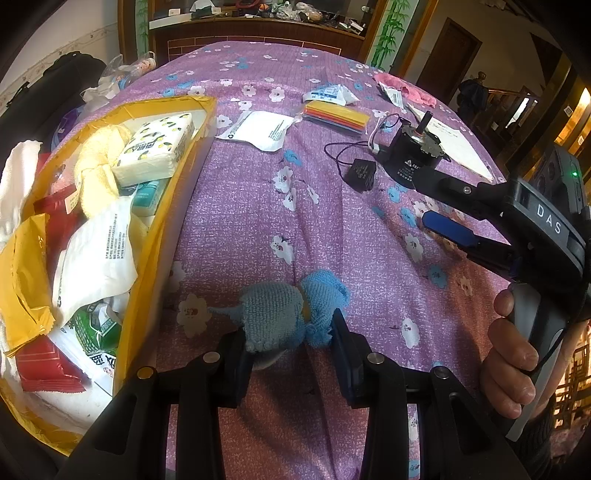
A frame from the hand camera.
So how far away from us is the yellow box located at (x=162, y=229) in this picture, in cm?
Roughly 9.9 centimeters.
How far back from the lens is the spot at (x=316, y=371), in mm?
Depth: 122 millimeters.
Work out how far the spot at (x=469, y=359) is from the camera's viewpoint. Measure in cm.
Its depth is about 13.8 centimeters.
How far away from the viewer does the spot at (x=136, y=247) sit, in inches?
I'd estimate 3.7 inches.
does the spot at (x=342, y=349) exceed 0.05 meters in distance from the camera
Yes
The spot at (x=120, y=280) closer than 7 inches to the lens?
Yes
